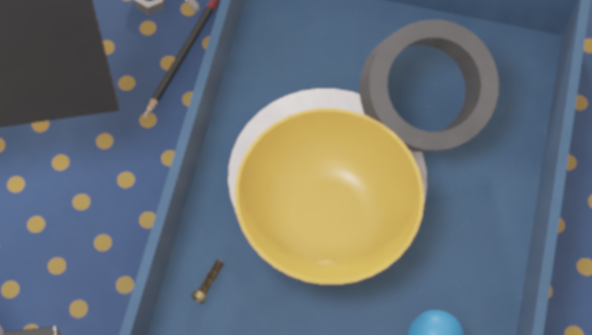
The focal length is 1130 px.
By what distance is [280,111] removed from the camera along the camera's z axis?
38.00 inches

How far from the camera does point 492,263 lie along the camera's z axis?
929mm

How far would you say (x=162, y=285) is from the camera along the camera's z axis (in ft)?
3.00

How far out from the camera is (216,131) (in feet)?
3.19

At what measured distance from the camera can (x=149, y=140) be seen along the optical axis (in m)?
0.97

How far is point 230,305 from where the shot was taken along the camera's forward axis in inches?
35.75

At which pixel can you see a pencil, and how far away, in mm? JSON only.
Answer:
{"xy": [183, 54], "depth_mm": 999}

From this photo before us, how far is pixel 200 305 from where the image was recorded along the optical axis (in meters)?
0.91

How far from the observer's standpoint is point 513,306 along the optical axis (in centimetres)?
91.4
